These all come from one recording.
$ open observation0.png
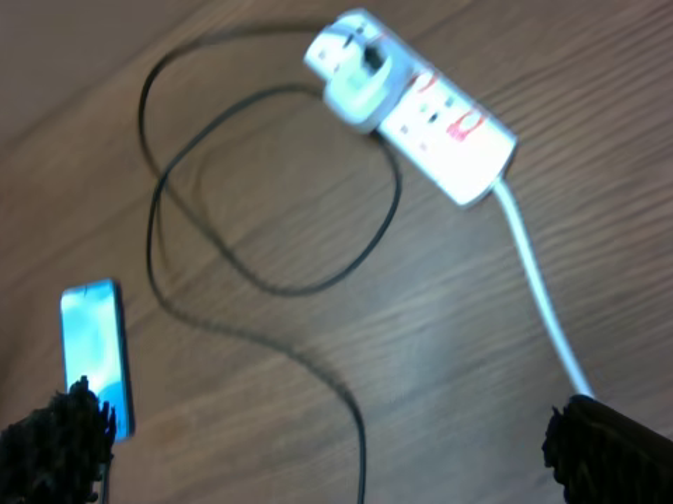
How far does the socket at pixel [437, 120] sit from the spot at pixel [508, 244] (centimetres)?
11.7 cm
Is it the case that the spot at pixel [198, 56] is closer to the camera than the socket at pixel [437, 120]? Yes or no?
no
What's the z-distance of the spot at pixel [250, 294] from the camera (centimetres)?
43.1 cm
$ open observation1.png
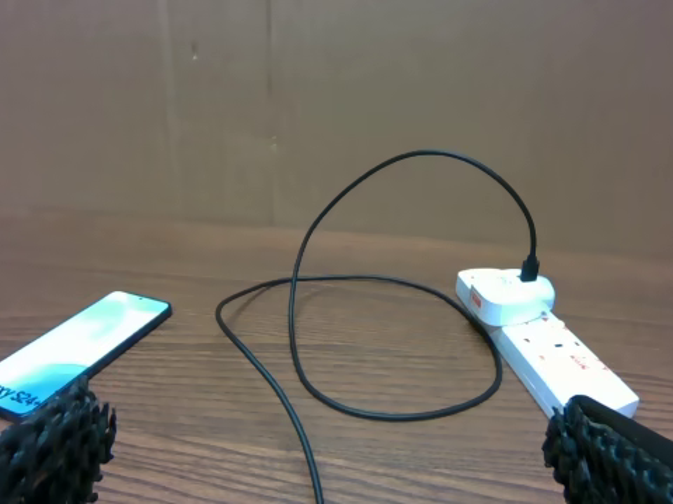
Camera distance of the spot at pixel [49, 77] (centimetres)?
60.7 cm
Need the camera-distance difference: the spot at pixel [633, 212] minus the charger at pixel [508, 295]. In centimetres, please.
18.0 cm
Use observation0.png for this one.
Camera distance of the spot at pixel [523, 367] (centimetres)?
35.0 cm
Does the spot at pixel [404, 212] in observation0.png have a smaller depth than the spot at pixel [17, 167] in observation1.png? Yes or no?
yes
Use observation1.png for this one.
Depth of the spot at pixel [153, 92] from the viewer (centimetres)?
59.6 cm
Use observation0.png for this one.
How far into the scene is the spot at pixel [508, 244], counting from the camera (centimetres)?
36.5 cm
